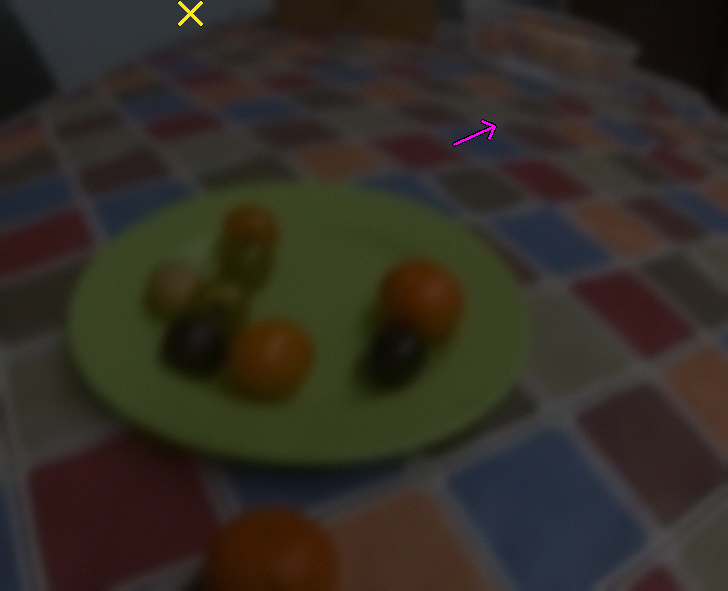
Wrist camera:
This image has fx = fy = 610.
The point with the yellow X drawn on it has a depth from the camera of 179.2cm.
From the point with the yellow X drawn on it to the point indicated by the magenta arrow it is 157.3cm.
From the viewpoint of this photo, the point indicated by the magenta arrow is 57.5cm away.
